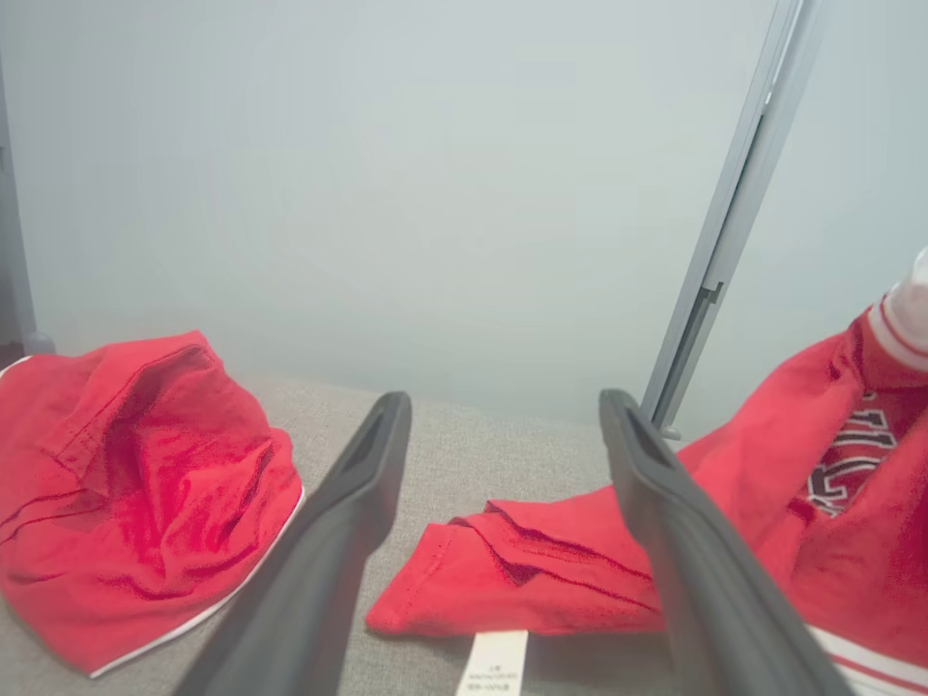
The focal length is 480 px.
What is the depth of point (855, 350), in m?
0.27
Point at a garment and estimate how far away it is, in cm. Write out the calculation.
Location: (116, 489)
Edge pixels: (37, 634), (198, 333)
Size in the image = sqrt((198 - 37)^2 + (634 - 333)^2) = 341 px
True size ≈ 15.6 cm
Depth = focal length * true size / size in the image = 480 * 15.6 / 341 = 22.0 cm
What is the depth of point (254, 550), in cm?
24.1
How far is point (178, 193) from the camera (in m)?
0.63
